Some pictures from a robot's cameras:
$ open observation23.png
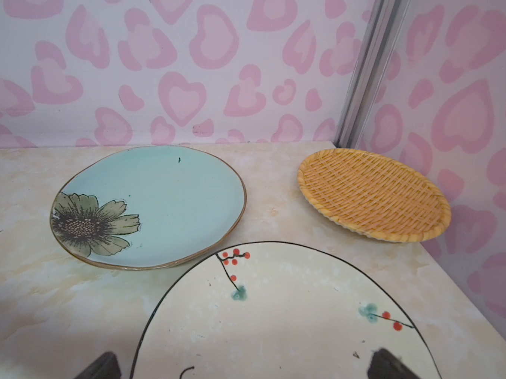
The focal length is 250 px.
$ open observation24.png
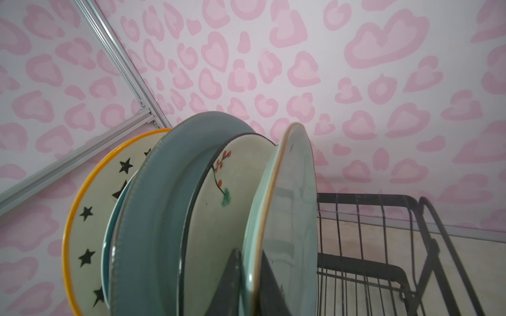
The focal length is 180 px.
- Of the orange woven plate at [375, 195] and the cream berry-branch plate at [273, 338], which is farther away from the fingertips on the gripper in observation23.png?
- the orange woven plate
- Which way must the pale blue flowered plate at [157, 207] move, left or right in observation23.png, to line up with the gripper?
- right
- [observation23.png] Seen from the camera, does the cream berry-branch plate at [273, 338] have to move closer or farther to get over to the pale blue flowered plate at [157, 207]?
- farther
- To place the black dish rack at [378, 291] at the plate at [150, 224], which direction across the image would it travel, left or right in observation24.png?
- left
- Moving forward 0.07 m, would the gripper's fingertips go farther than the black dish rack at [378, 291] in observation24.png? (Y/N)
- N
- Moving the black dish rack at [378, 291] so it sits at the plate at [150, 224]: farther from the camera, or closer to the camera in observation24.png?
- closer
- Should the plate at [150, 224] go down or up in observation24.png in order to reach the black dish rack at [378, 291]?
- down
